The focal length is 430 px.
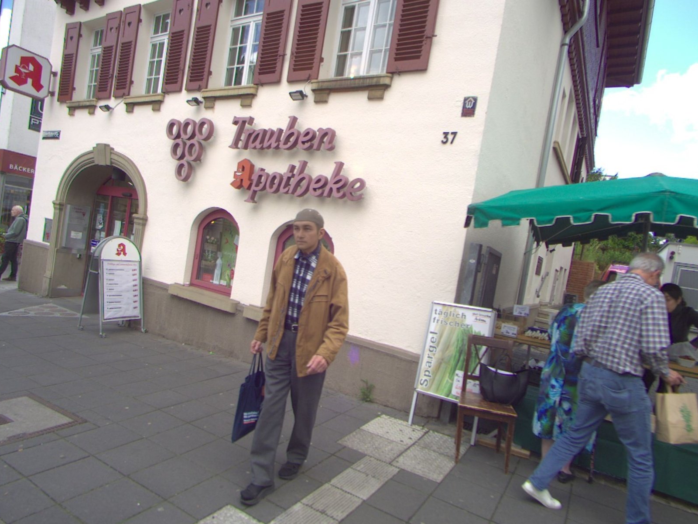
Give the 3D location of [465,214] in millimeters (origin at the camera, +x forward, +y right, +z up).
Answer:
(4391, 1176, 462)

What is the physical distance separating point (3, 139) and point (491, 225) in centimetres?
1914

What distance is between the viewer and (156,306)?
6.72 meters

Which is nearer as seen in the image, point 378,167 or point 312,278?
point 312,278

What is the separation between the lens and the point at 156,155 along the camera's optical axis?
7040mm

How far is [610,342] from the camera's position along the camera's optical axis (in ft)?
9.15

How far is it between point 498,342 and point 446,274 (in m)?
0.88

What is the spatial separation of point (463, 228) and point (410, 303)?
0.93 m

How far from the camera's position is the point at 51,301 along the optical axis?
8190 millimetres

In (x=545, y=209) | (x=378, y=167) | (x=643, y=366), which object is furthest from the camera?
(x=378, y=167)

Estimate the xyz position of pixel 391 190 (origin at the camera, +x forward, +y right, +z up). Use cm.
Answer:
(482, 47, 76)

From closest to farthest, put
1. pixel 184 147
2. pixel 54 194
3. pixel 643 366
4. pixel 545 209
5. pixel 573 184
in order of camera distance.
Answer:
1. pixel 643 366
2. pixel 545 209
3. pixel 573 184
4. pixel 184 147
5. pixel 54 194

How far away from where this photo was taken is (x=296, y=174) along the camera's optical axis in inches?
210

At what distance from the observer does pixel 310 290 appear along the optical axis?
2.70 metres

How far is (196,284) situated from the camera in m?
6.50

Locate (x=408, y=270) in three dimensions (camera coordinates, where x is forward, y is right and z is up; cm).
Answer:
(465, 64, -9)

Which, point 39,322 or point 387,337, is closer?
point 387,337

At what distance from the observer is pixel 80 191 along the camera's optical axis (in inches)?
340

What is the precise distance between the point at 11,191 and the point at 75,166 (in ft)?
38.1

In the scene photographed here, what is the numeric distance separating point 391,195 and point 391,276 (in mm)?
858

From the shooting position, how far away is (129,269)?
663 cm

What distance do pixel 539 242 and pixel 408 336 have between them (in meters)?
3.31
